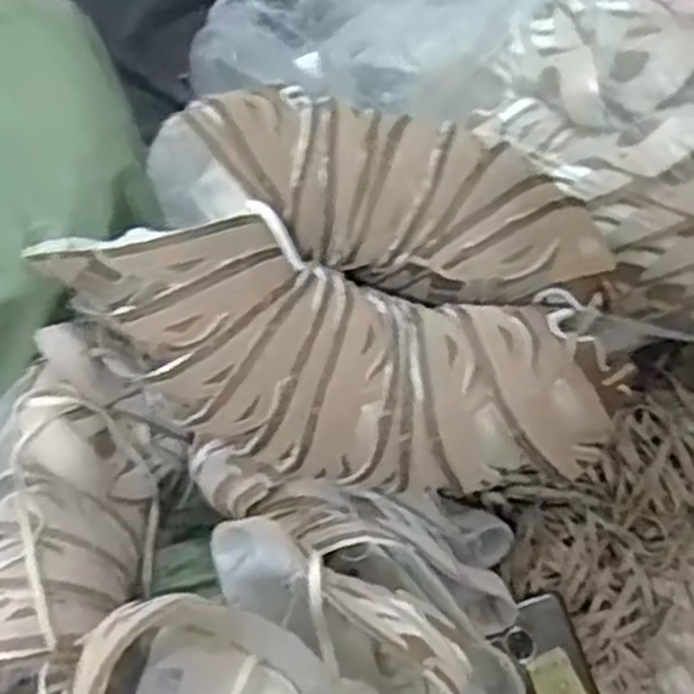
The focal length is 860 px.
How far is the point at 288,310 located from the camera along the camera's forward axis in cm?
68.0

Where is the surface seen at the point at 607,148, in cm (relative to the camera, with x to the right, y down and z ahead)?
(23.7, -18.1, 78.2)

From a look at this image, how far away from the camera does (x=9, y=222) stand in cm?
80.7

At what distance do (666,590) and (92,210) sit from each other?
26.12 inches

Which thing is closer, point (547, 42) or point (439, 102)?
point (547, 42)

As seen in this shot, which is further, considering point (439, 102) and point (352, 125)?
point (439, 102)

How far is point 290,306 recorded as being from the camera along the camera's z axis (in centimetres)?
68.2

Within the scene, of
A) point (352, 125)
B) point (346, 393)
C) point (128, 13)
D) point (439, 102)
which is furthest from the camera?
point (128, 13)

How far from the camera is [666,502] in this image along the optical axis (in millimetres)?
853

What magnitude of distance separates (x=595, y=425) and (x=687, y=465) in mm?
297

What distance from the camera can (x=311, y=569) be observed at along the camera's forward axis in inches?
25.10

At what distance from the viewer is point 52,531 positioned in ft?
2.457

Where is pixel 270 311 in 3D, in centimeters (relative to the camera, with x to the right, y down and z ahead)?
(-6.0, -2.8, 68.0)

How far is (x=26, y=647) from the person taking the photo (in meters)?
0.689

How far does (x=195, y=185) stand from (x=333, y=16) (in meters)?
0.527

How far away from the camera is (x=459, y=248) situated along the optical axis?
0.703m

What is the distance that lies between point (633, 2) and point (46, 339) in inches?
24.99

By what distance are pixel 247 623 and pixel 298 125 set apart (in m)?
0.420

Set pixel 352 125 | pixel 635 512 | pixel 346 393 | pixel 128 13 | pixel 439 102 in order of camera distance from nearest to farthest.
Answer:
pixel 346 393, pixel 352 125, pixel 635 512, pixel 439 102, pixel 128 13

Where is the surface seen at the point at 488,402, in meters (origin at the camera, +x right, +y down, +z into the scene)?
(0.105, 0.041, 0.641)

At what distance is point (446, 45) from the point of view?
2.828ft

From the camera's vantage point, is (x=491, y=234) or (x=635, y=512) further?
(x=635, y=512)

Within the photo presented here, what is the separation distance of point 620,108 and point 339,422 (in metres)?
0.383
